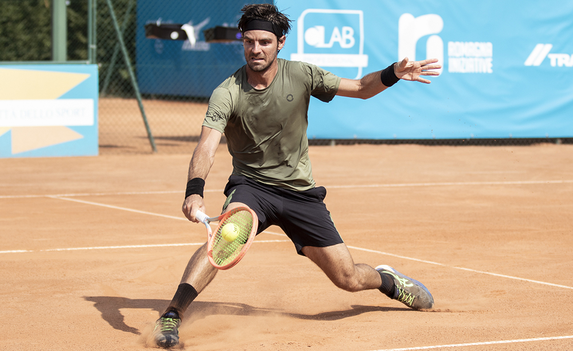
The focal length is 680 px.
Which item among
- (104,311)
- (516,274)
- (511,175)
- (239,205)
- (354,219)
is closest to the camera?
(239,205)

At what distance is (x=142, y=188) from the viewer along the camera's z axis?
970 centimetres

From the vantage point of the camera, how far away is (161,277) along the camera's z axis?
538 cm

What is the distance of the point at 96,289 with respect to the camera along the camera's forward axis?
5.02 m

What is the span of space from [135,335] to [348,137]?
1020cm

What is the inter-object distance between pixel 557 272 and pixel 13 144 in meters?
9.65

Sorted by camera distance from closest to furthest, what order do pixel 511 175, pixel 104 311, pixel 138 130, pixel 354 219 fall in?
pixel 104 311
pixel 354 219
pixel 511 175
pixel 138 130

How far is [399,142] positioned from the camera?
48.2 ft

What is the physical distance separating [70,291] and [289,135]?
6.88 feet

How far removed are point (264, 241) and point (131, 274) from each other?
1.62 meters

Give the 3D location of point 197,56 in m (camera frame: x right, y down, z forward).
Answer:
(-3.36, -4.47, 25.61)

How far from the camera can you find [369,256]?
6.00 meters

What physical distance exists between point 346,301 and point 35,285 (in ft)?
7.65

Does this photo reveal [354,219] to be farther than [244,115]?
Yes

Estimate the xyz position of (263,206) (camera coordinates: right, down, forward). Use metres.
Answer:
(-0.14, 0.19, 4.07)

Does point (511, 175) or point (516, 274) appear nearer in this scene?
point (516, 274)

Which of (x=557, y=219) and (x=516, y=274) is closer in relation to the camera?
(x=516, y=274)

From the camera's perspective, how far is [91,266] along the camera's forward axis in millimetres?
5660

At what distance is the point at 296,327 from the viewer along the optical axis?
4215 mm

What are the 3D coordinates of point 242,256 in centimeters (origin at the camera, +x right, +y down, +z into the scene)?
(-23, 42, 355)

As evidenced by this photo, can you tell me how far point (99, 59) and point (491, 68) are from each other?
18497 mm

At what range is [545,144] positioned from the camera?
1510 centimetres

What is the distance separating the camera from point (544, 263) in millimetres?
5797
